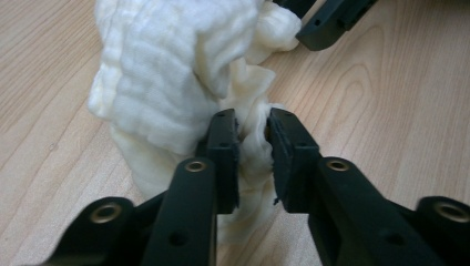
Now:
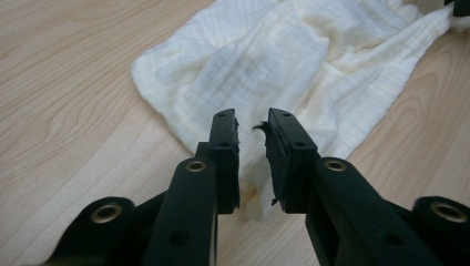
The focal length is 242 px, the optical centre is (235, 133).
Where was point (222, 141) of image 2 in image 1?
on the gripper
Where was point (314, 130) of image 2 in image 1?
hidden
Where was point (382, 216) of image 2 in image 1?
on the gripper
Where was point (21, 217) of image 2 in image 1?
out of view
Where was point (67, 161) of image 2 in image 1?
out of view
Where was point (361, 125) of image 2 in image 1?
hidden
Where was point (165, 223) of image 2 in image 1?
on the gripper
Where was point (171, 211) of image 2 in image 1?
on the gripper
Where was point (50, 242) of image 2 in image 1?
out of view
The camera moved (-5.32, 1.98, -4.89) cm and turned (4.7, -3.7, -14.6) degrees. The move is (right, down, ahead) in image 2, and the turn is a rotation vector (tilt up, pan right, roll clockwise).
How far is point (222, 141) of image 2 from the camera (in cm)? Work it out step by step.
Match in image 1: it moves with the camera, so can't triangulate
Estimated depth ≈ 8.5 cm
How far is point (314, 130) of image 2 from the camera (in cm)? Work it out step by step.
Match in image 1: hidden, so can't triangulate
Estimated depth ≈ 16.4 cm
